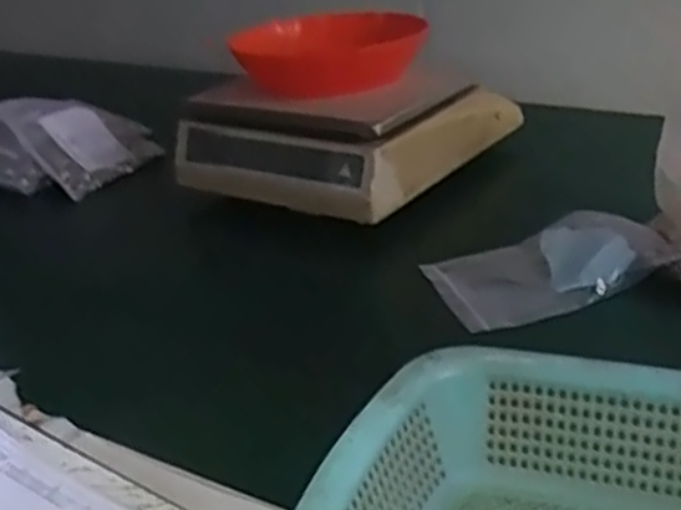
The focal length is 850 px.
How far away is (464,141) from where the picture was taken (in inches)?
33.57

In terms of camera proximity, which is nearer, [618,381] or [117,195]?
[618,381]

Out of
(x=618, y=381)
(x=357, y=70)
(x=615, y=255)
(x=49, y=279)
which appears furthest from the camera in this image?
(x=49, y=279)

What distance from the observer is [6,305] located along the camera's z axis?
906mm

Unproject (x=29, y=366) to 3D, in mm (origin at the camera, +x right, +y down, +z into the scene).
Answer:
(-326, 117, 907)

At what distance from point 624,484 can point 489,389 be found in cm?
8.4

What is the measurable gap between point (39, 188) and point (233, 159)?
242mm

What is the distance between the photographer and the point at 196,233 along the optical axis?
0.99 meters

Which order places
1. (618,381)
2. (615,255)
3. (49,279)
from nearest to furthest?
(618,381) < (615,255) < (49,279)

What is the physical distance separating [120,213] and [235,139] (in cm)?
19.9

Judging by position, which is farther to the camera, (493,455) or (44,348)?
(44,348)

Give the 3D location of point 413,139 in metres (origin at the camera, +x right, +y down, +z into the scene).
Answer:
(0.067, -0.106, 0.780)

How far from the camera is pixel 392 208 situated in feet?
2.56

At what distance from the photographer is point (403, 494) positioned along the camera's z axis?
0.43m

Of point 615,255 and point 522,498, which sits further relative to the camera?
point 615,255

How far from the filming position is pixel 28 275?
0.92 m

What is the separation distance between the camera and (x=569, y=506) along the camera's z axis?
0.44m

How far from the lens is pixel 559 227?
0.73 metres

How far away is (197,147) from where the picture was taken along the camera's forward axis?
2.825 ft

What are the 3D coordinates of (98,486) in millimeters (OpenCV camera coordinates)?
(-120, 116, 431)

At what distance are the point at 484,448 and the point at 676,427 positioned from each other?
0.326ft

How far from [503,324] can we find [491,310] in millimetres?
20

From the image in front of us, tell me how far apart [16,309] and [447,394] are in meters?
0.61
